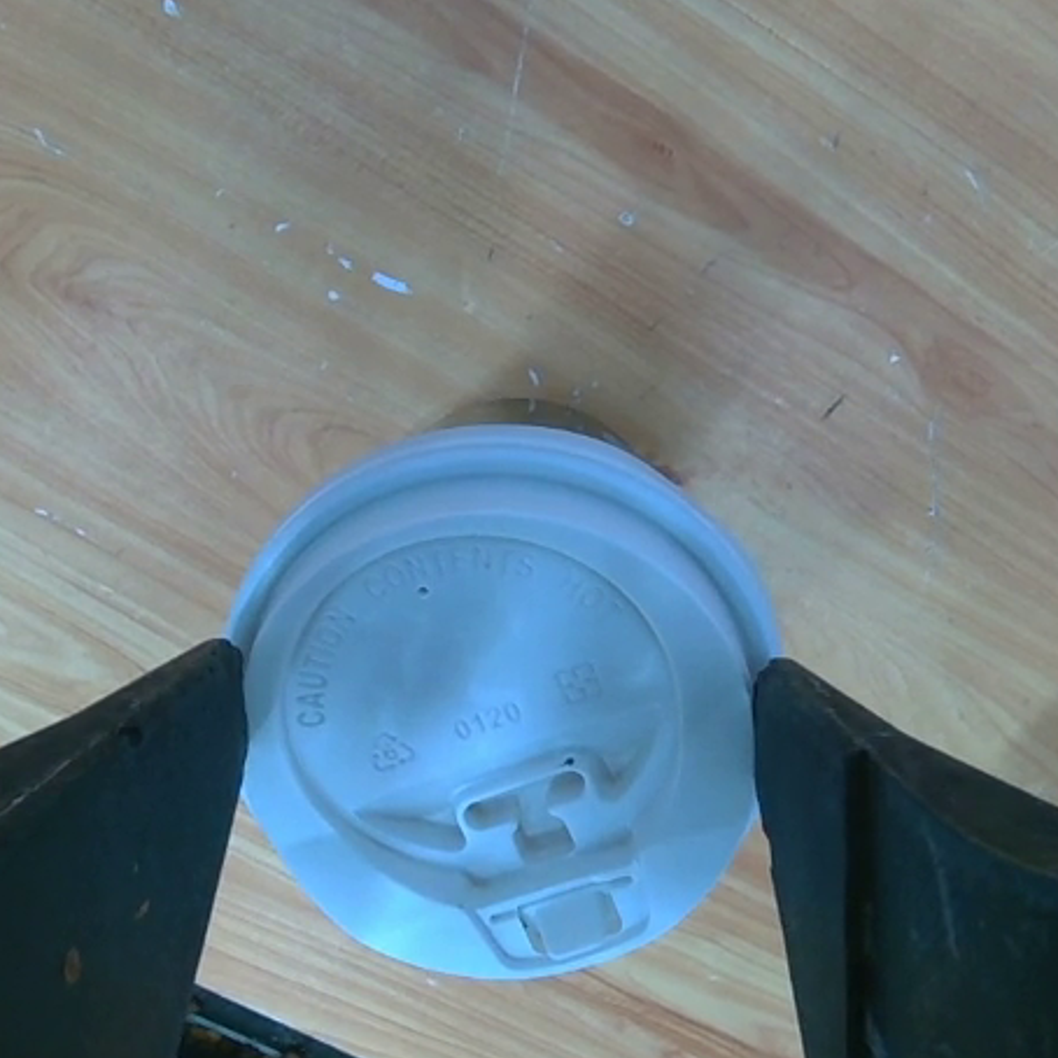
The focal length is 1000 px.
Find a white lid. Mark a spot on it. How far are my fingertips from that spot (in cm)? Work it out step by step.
Where the fingertips would meet: pixel (497, 668), depth ≈ 14.9 cm
White lid: pixel (502, 632), depth ≈ 14.3 cm
Ahead = object depth - fingertip depth = 14.3 - 14.9 = -0.6 cm
Right of the fingertips ≈ 0.1 cm
Down from the fingertips ≈ -0.6 cm
Distance = √(ahead² + right² + down²) = √((-0.6)² + 0.1² + (-0.6)²) = 0.9 cm
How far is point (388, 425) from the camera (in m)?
0.236
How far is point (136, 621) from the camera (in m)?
0.255
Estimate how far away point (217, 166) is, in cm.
21.6
